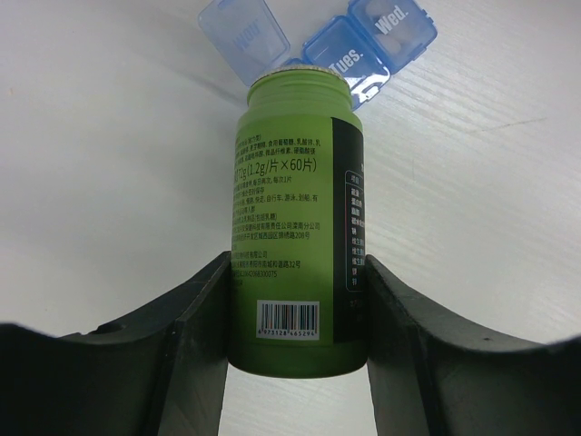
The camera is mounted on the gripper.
Q: Please estimate how far point column 97, row 385 lies from point column 357, row 166. Report lengths in centimetres. Answer in JSON.
A: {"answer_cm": 9.4}
Q: Compare the depth of point column 97, row 385 and point column 349, row 382. Which is farther? Answer in JSON.
A: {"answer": "point column 349, row 382"}
Q: What depth would a depth sensor at the camera report for point column 357, row 166, in centimetres? Answer in JSON.
A: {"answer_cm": 11.9}
Q: Would you say point column 47, row 35 lies more than 10 centimeters from where the camera is? Answer in JSON.
A: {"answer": true}
